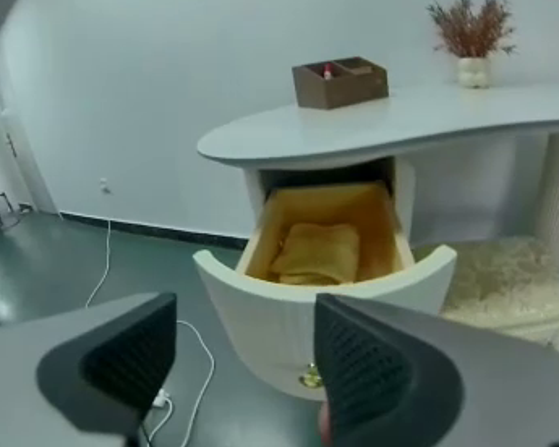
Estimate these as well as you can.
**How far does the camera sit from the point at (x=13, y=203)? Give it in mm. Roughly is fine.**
2642

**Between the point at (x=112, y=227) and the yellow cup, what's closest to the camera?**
not found

